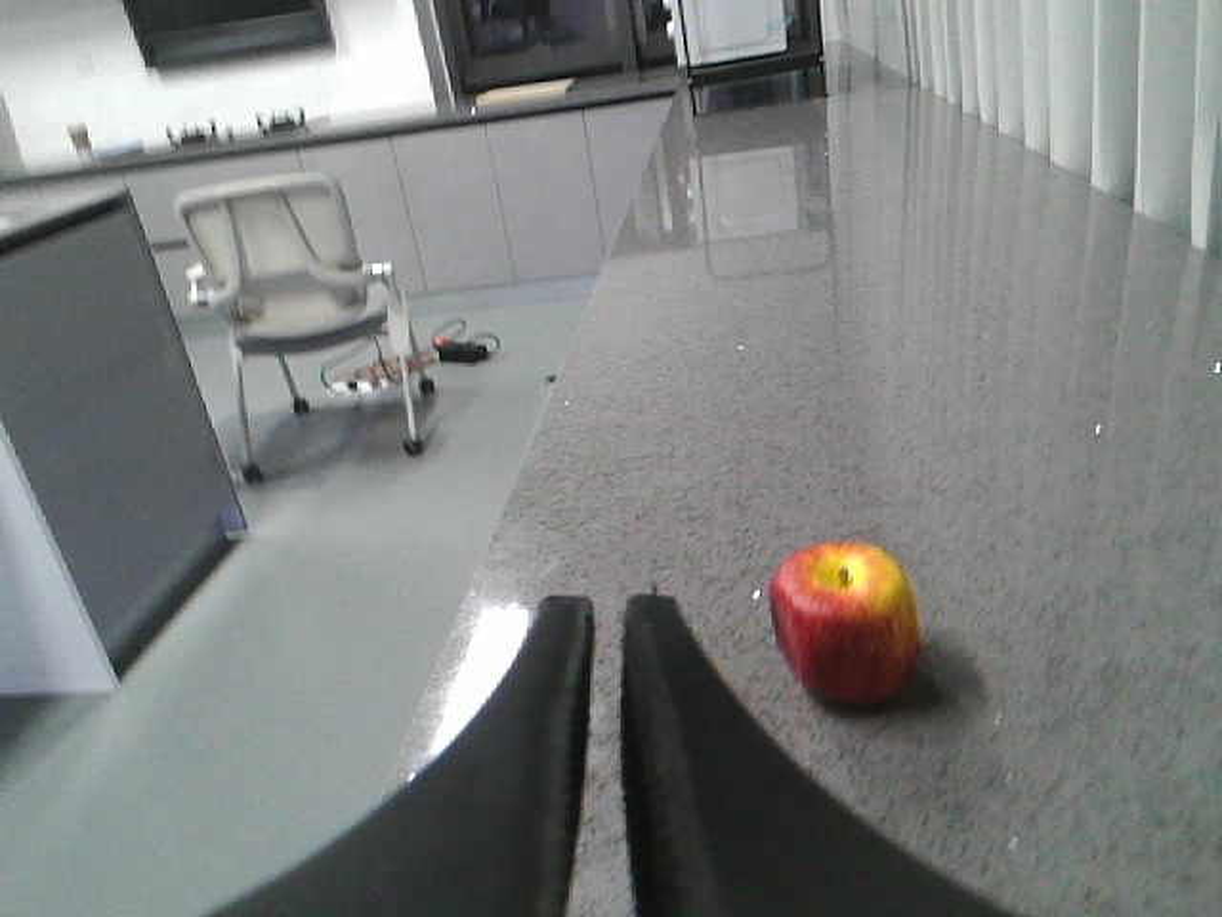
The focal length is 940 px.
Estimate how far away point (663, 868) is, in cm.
7.2
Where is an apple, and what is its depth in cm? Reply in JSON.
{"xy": [844, 623], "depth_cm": 43.0}
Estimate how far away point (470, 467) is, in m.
2.743
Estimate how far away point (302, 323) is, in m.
2.713
